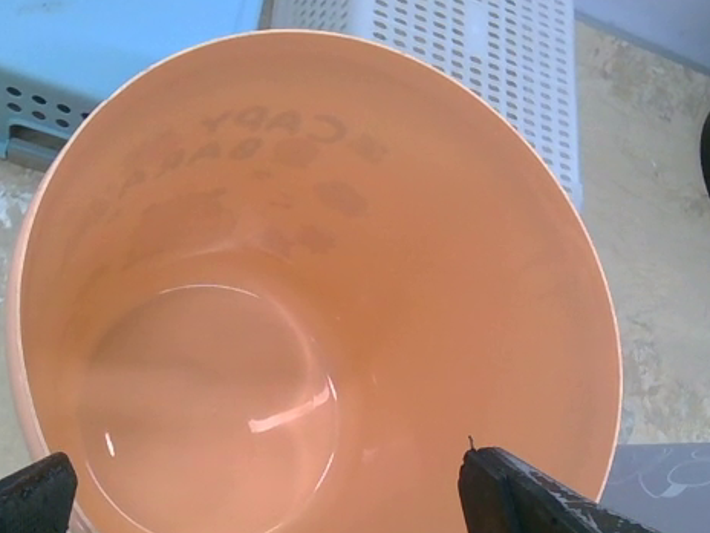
[request] By how much, and which way, is the bucket at (309, 297) off to the side of the gripper? Tell me briefly.
[reply] Maybe 6 millimeters to the right.
[request] What advance is still needed to bring the fingertips level with the bucket at (309, 297)? Tell me briefly.
[reply] Estimated 265 millimeters.
